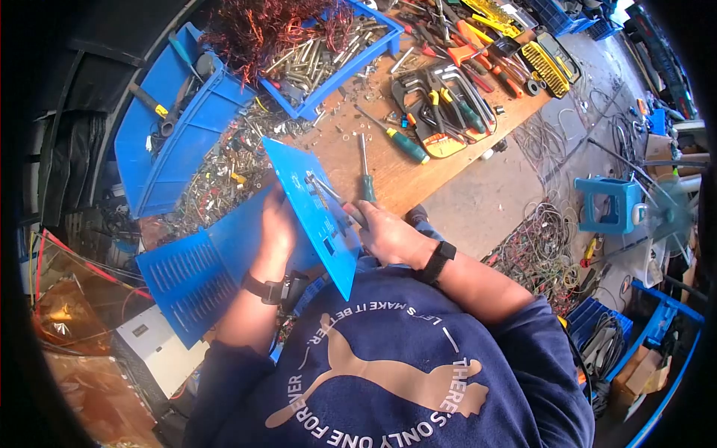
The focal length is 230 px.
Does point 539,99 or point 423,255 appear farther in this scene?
point 539,99

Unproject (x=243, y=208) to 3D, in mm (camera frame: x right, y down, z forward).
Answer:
(-314, -35, 518)

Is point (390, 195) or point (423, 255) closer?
point (423, 255)

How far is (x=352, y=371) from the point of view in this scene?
0.192 m

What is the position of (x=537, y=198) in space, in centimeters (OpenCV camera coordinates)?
(100.9, -14.5, 108.2)

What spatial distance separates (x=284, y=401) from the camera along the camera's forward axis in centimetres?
15.0

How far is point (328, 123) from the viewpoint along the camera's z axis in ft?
1.600

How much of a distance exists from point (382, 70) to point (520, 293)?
52.7 centimetres

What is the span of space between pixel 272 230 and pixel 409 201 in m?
0.314

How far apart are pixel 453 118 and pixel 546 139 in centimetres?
111.2

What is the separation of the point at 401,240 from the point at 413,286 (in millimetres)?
67

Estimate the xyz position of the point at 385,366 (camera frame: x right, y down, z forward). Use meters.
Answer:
(0.017, 0.139, 0.191)

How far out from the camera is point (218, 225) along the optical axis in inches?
20.54

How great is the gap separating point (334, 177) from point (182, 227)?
1.696ft

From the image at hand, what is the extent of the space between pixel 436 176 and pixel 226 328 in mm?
500

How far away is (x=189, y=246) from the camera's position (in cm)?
43.9

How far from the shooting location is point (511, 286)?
0.243 meters

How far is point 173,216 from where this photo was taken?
535 millimetres

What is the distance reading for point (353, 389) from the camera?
0.168m

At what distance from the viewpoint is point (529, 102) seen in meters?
0.431
